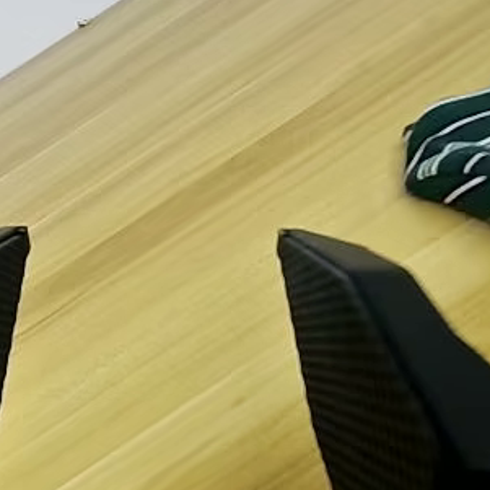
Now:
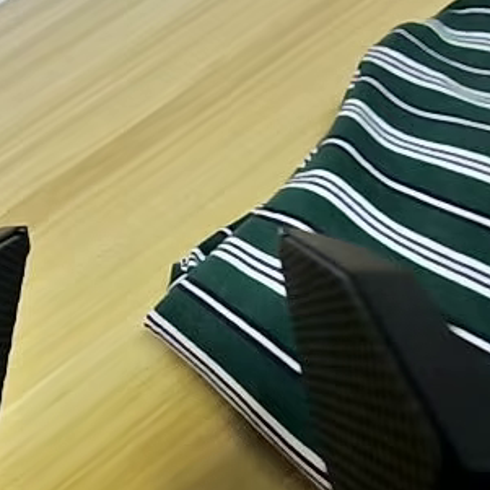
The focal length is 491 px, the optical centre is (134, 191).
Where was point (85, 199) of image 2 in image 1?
[231, 204]
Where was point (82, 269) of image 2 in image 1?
[239, 275]
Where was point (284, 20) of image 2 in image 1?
[440, 18]
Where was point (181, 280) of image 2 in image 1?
hidden
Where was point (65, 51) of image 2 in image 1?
[186, 54]
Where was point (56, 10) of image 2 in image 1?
[168, 13]
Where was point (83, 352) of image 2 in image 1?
[255, 361]
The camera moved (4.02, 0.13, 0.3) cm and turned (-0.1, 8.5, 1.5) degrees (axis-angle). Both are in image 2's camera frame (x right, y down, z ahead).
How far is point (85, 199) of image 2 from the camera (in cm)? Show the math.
Same point in image 1: (231, 204)
Lens distortion: small
Without the rotation = (231, 204) rotated by (0.1, -8.5, -1.5) degrees = (157, 201)
Disparity in x = 157 − 85 = 72 px
Pixels from centre = 157 − 134 = 23 px
Depth = (focal length × move right − pixels from centre × move ahead) / disparity = (491 × 4.02 − 23 × 0.3) / 72 = (1973.82 − 6.9) / 72 = 1966.92 / 72 = 27.3 cm
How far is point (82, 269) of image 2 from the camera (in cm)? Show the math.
Same point in image 1: (239, 275)
Lens distortion: small
Without the rotation = (239, 275) rotated by (0.1, -8.5, -1.5) degrees = (167, 271)
Disparity in x = 167 − 82 = 85 px
Pixels from centre = 167 − 134 = 33 px
Depth = (focal length × move right − pixels from centre × move ahead) / disparity = (491 × 4.02 − 33 × 0.3) / 85 = (1973.82 − 9.9) / 85 = 1963.92 / 85 = 23.1 cm
